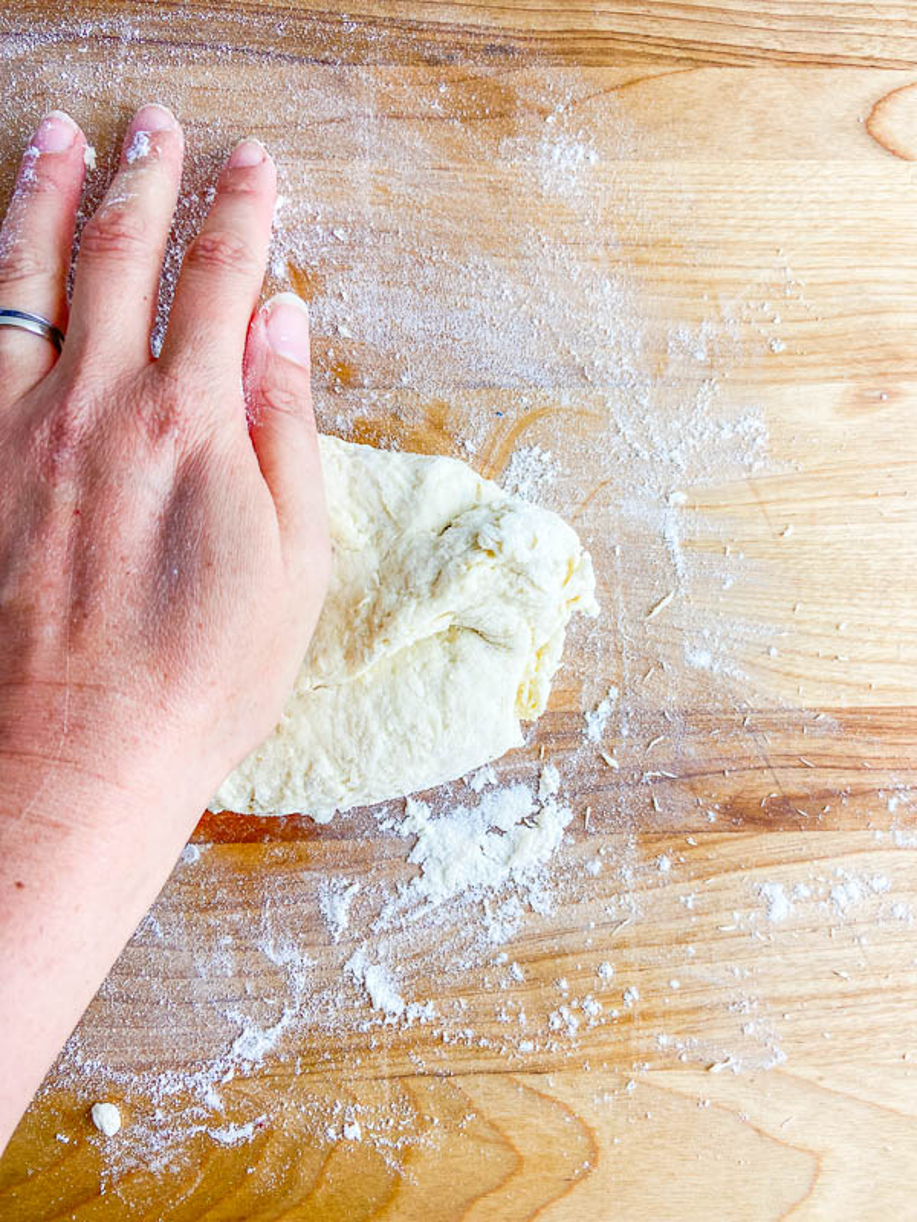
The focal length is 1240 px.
The distance of the bread dough at <416, 636> from the spot at pixel <359, 486> is about five centimetres.
From where the picture was taken, the bread dough at <416, 636> is about thirty-six centimetres away.
The depth of the spot at pixel <708, 625> is forty-two centimetres.
From the look of it, the spot at pixel <760, 704> is forty-two centimetres from the camera.
From where the picture was taken, the spot at pixel <269, 107> is about forty-one centimetres away.
